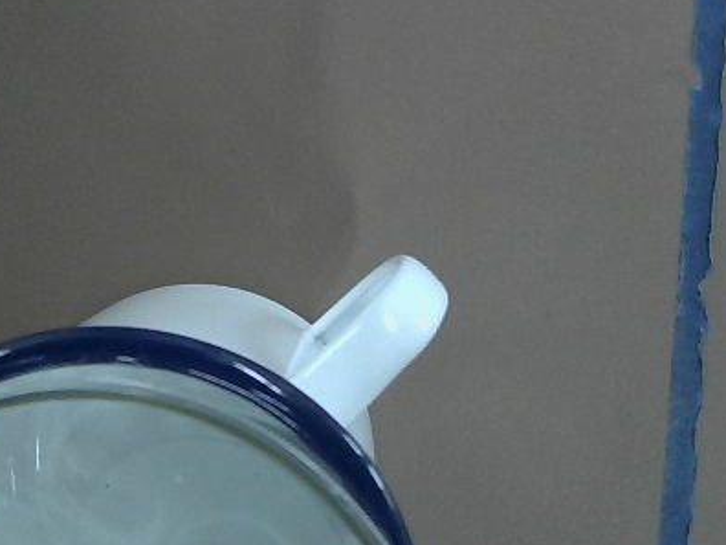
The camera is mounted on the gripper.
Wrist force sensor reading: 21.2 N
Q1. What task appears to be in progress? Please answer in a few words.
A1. Possibly approaching or handling a mug-like vessel.

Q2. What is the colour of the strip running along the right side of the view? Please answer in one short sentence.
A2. The strip is blue.

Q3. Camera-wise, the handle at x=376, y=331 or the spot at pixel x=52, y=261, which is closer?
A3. The handle at x=376, y=331.

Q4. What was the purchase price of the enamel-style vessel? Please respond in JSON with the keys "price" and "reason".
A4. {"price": null, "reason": "The purchase price cannot be determined from the photo."}

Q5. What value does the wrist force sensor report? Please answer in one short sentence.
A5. The wrist force sensor reports 21.2 N.

